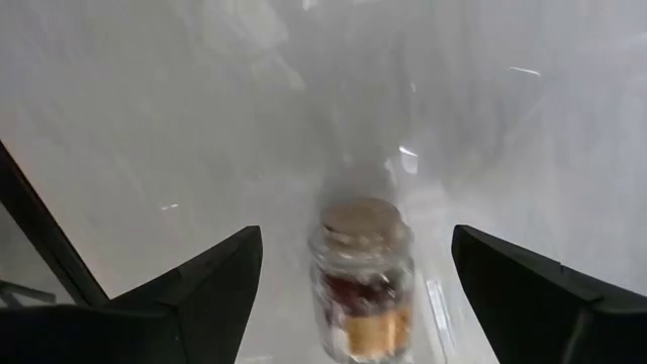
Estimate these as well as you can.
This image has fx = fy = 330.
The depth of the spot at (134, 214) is 17.2 centimeters.
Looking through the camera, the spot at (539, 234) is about 15.2 centimeters away.
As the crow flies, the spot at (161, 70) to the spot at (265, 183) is 6.7 centimeters.
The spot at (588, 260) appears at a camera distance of 15.4 centimeters.
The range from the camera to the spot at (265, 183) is 15.8 centimeters.
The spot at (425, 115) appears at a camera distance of 13.8 centimeters.
